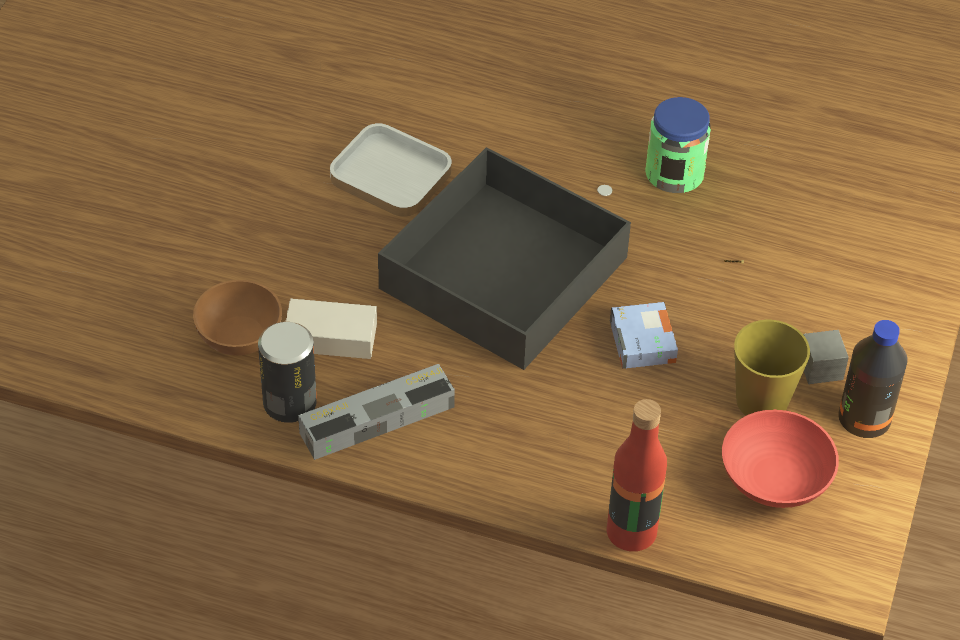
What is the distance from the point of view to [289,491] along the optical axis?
12.026 feet

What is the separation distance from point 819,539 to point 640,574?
0.714ft

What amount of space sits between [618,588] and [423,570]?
12.49 inches

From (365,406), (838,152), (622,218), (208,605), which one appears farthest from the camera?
(208,605)

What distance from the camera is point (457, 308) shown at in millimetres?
2762

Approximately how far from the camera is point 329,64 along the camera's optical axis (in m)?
3.117

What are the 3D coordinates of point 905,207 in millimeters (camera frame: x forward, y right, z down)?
(2959, 573, -151)

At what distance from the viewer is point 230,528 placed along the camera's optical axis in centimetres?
361.4

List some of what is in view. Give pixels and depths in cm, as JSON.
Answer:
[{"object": "bowl", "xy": [236, 315], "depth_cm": 280.1}, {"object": "bottle", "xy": [638, 482], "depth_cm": 248.1}]

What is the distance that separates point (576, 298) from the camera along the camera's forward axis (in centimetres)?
279.9

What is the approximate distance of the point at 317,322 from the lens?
2.758 metres

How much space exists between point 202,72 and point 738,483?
1016mm

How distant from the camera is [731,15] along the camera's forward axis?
3.203m

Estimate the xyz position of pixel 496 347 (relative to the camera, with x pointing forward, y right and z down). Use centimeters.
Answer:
(276.5, 2.1, 3.5)

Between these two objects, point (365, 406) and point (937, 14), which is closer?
point (365, 406)

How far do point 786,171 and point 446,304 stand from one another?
54.5cm

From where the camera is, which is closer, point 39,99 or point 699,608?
point 39,99

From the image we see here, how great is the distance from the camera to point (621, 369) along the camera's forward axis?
276.4cm
